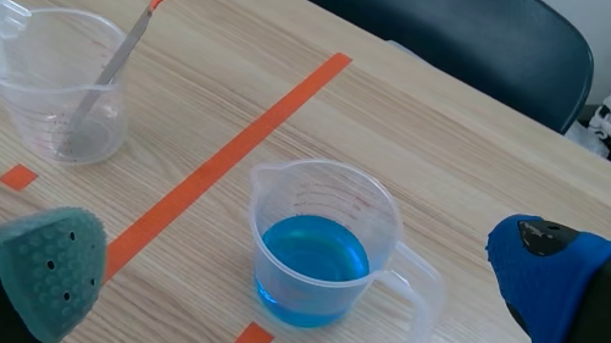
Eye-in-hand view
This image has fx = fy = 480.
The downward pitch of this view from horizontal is 47 degrees.
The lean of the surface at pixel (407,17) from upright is 9 degrees.
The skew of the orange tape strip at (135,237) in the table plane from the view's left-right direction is 57 degrees.
